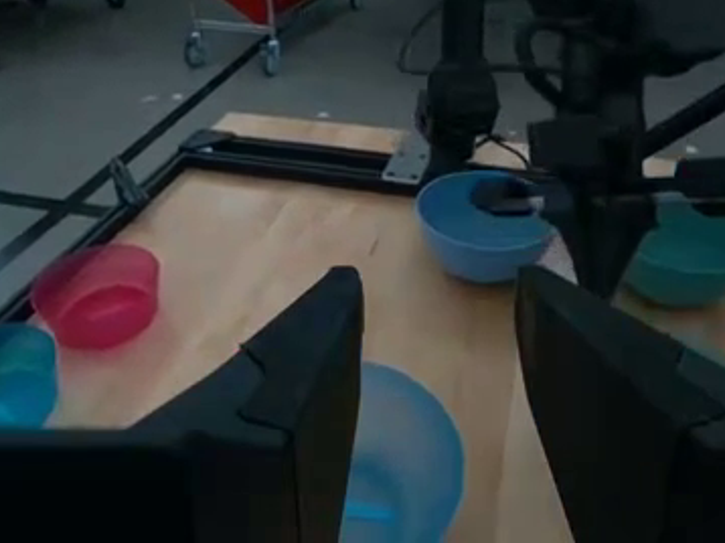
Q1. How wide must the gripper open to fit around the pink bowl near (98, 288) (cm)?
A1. About 11.3 centimetres

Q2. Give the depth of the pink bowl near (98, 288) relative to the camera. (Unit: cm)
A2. About 66.9 centimetres

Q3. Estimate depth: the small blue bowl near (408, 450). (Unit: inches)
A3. About 19.3 inches

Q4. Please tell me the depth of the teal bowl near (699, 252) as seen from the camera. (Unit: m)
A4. About 0.691 metres

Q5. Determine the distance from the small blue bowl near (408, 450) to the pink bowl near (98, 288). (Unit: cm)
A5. About 37.0 centimetres

